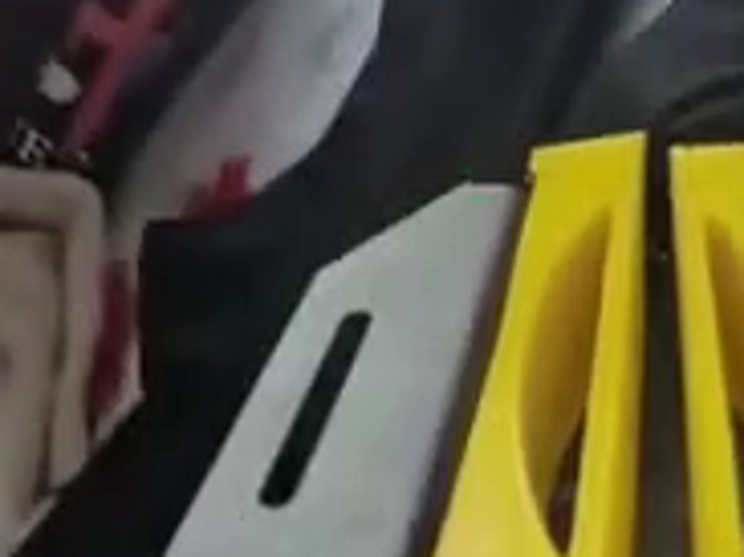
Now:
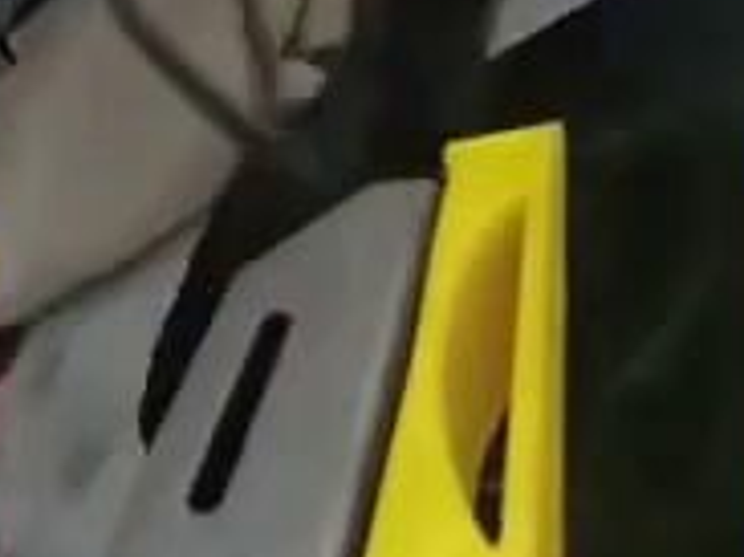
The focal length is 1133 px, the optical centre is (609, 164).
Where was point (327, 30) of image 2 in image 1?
[68, 466]
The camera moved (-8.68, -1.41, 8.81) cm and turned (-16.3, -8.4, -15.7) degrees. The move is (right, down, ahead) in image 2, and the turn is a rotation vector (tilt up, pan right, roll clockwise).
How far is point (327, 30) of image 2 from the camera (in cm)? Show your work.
In image 1: (68, 466)
Lens distortion: too large to triangulate
Estimated depth ~ 56.9 cm
